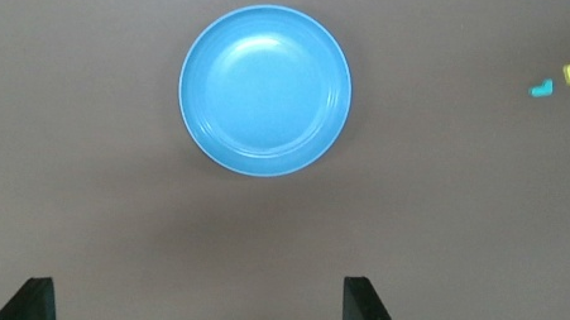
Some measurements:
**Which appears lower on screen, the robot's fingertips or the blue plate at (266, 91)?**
The robot's fingertips.

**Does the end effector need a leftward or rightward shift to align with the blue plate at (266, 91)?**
Right.

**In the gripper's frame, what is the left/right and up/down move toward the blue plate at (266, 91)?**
50 millimeters right / 39 millimeters up.

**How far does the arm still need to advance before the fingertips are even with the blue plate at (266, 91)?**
420 millimeters.

